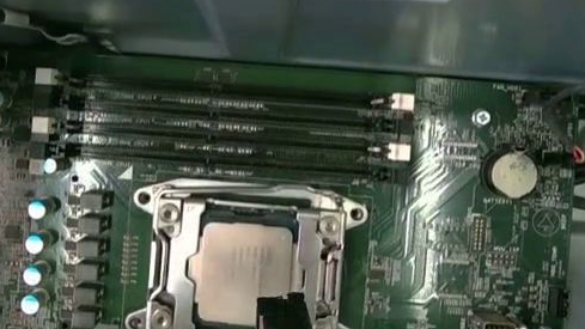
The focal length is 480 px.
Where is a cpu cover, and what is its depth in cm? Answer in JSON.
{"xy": [168, 261], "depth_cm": 20.6}
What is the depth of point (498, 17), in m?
0.118
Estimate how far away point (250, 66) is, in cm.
21.0
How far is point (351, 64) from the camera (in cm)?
20.4
